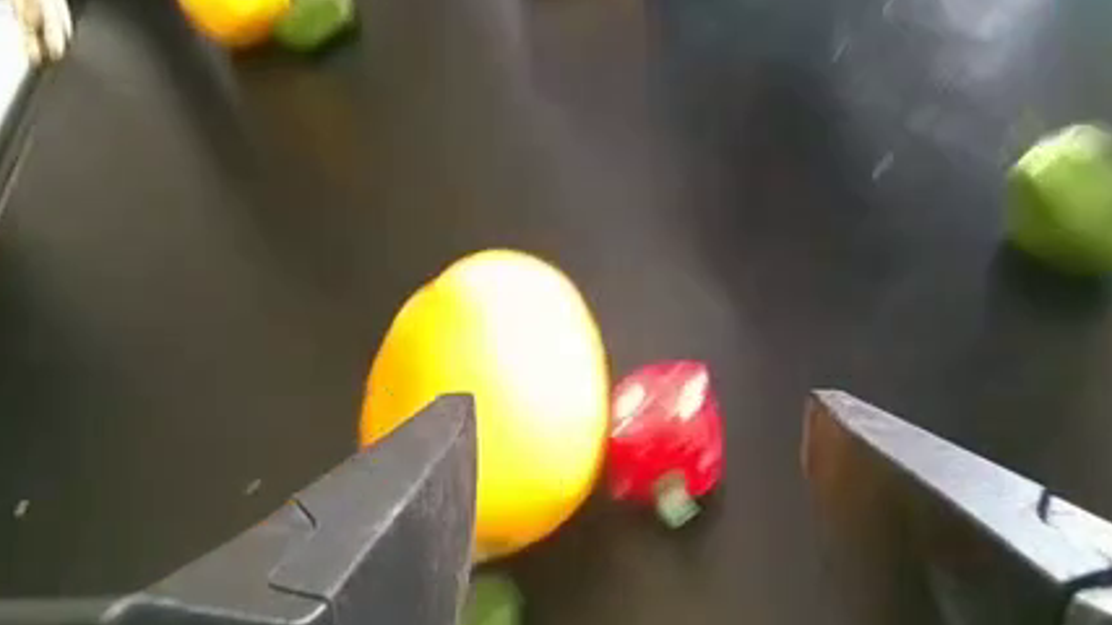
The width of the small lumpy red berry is three centimetres.
